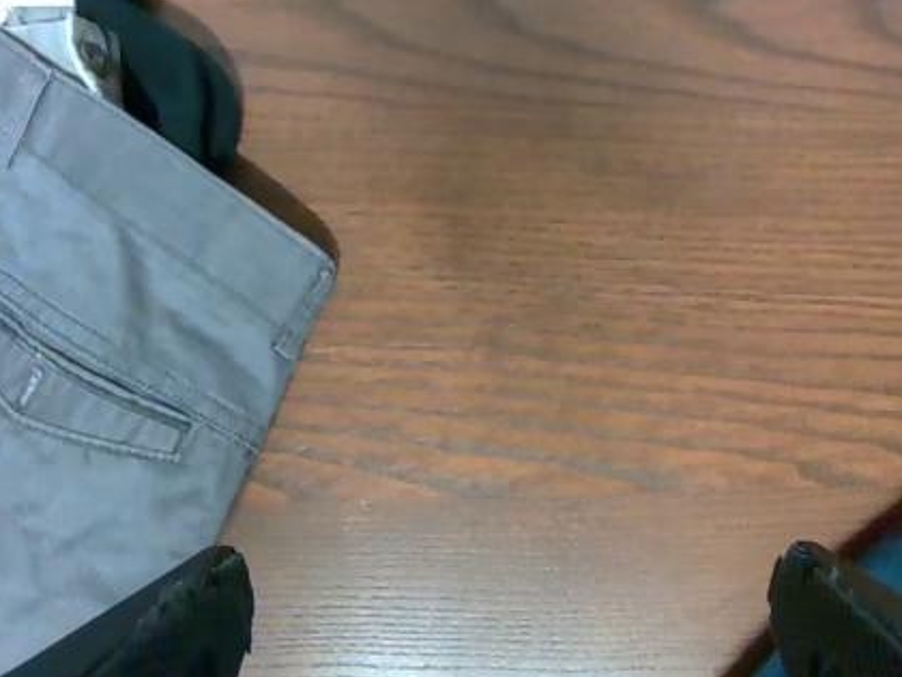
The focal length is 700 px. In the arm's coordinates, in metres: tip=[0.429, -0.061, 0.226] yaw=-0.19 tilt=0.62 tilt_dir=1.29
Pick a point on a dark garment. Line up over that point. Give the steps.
Dark garment: pixel (177, 87)
Spot straight below the gripper: (479, 486)
Gap right in the image ≈ -0.140 m
Gap up in the image ≈ 0.177 m
Image right, in the arm's axes = (cos(yaw), sin(yaw)) = (cos(-0.19), sin(-0.19)) = (0.982, -0.189)
Image up, in the arm's axes = (-sin(yaw), cos(yaw)) = (0.189, 0.982)
Move = gap right × image right + gap up × image up = -0.140 × (0.982, -0.189) + 0.177 × (0.189, 0.982) = (-0.104, 0.200) m
Target = tip + move = (0.429, -0.061) + (-0.104, 0.200) = (0.325, 0.139) m
Length of the move = √((-0.104)² + 0.200²) = 0.225 m
Lined up to begin with (within 0.02 m)? 0.225 ≥ 0.02, so no
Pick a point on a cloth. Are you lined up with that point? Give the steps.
Cloth: pixel (71, 299)
Spot straight below the gripper: (479, 486)
Gap right in the image ≈ -0.171 m
Gap up in the image ≈ 0.076 m
Image right, in the arm's axes = (cos(yaw), sin(yaw)) = (cos(-0.19), sin(-0.19)) = (0.982, -0.189)
Image up, in the arm's axes = (-sin(yaw), cos(yaw)) = (0.189, 0.982)
Move = gap right × image right + gap up × image up = -0.171 × (0.982, -0.189) + 0.076 × (0.189, 0.982) = (-0.154, 0.107) m
Target = tip + move = (0.429, -0.061) + (-0.154, 0.107) = (0.275, 0.046) m
Length of the move = √((-0.154)² + 0.107²) = 0.188 m
Lined up (within 0.02 m)? 0.188 ≥ 0.02, so no
